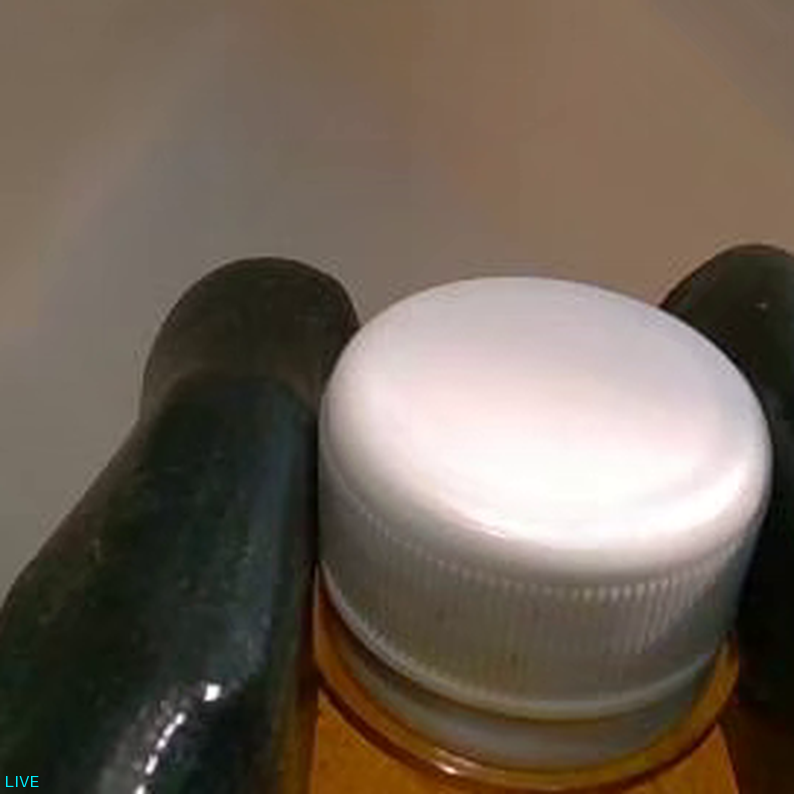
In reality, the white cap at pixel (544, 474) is 25 mm wide.
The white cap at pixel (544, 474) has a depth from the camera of 65 mm.
